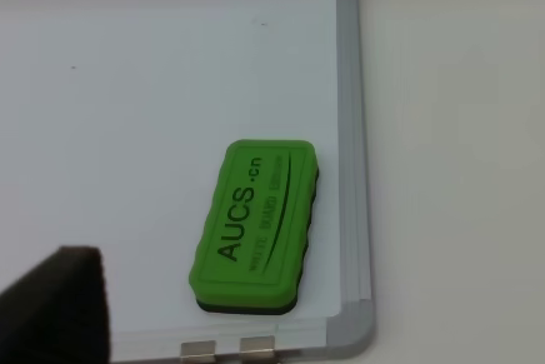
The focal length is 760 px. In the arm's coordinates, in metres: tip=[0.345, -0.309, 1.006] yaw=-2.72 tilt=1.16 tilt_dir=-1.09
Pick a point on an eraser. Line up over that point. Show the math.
Eraser: pixel (258, 224)
Spot straight below the gripper: below the picture
Error right in the picture ≈ -0.068 m
Error up in the picture ≈ 0.175 m
Picture right, in the arm's axes = (cos(yaw), sin(yaw)) = (cos(-2.72), sin(-2.72)) = (-0.912, -0.409)
Picture up, in the arm's axes = (-sin(yaw), cos(yaw)) = (0.409, -0.912)
Move = error right · picture right + error up · picture up = -0.068 · (-0.912, -0.409) + 0.175 · (0.409, -0.912) = (0.134, -0.132) m
Goal = tip + move = (0.345, -0.309) + (0.134, -0.132) = (0.479, -0.441) m
Length of the move = √(0.134² + (-0.132)²) = 0.188 m
Already lined up (within 0.02 m)? 0.188 ≥ 0.02, so no
